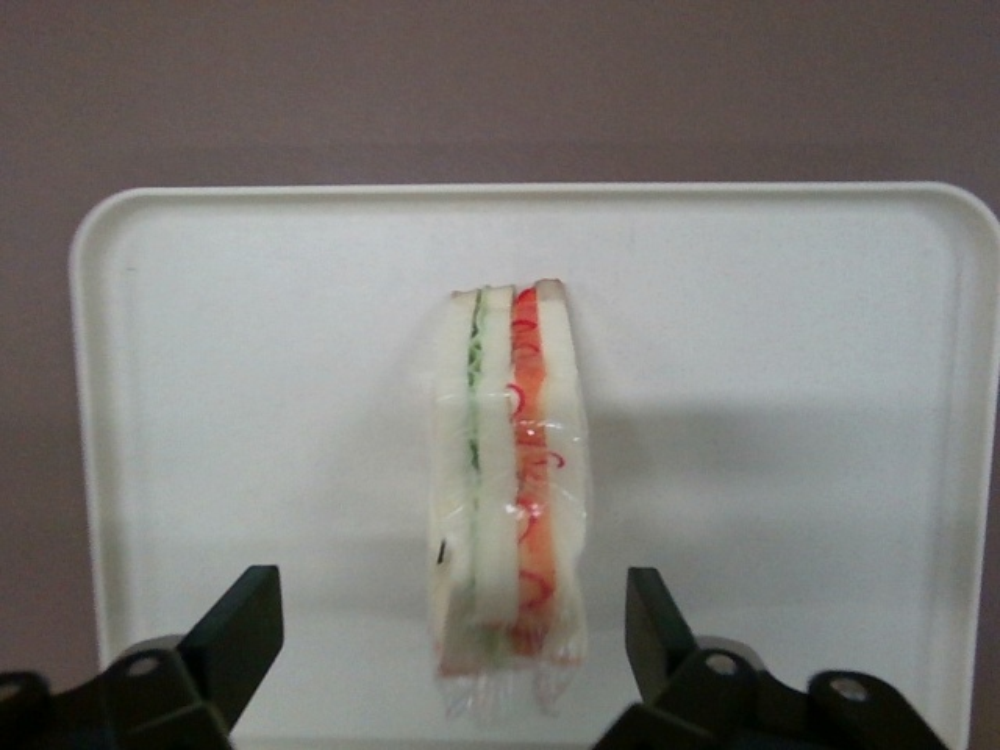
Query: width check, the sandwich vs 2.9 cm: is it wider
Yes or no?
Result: yes
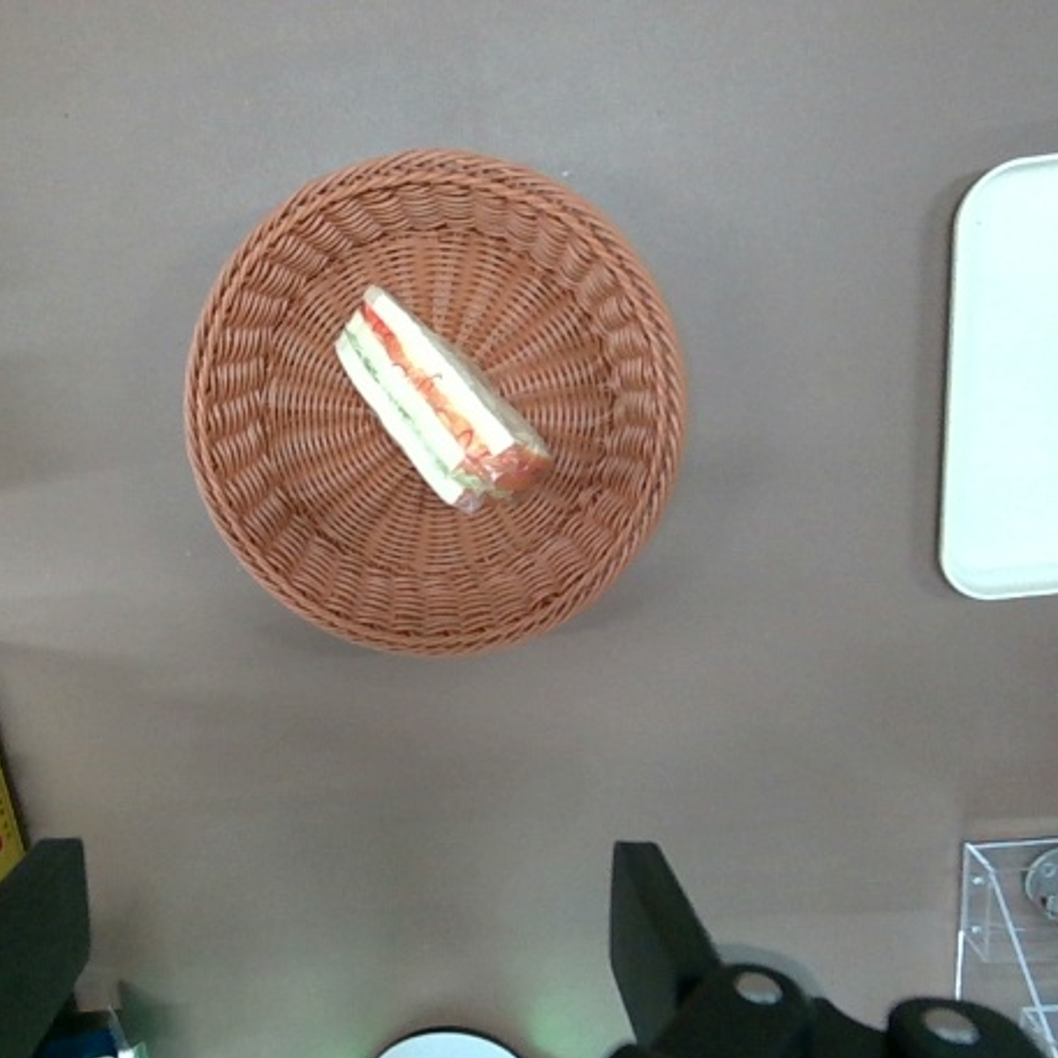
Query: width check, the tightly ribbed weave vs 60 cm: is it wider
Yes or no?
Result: no
